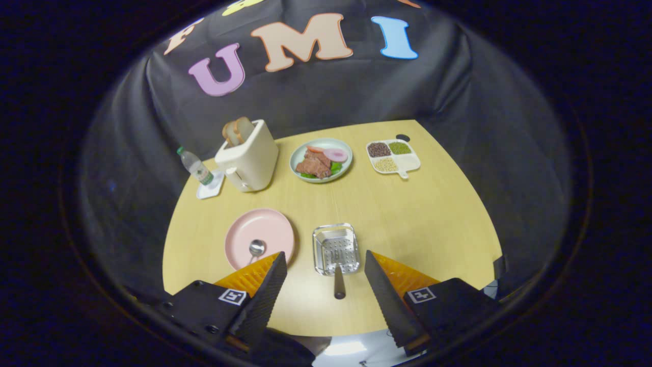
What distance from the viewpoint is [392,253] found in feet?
1.091

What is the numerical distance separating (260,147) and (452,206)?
597 millimetres

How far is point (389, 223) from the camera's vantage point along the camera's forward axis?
0.383 metres

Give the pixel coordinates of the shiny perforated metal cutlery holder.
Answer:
(335, 239)

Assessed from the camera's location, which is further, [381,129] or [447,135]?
[447,135]

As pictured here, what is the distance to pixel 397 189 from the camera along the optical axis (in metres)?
0.444

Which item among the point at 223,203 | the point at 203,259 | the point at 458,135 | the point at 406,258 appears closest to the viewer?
the point at 406,258

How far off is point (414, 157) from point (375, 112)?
1.157 feet

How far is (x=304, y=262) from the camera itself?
13.68 inches

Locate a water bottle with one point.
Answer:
(195,167)

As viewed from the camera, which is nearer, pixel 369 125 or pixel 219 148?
pixel 369 125

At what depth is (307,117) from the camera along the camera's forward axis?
2.278 feet

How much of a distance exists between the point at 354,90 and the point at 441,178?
530 mm

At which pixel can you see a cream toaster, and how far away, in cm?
(248, 158), 40.1 cm

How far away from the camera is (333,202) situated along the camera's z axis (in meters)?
0.447

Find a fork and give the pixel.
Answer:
(338, 277)

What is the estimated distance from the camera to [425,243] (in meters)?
0.331

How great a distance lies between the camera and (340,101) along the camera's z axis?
0.633 meters

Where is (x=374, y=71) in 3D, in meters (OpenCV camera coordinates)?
(0.186, -0.565, 0.502)

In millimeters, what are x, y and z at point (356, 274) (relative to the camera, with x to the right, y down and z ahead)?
(58, 210, 315)

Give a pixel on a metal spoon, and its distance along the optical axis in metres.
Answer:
(256, 248), 0.370 metres

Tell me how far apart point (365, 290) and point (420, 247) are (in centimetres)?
16.8
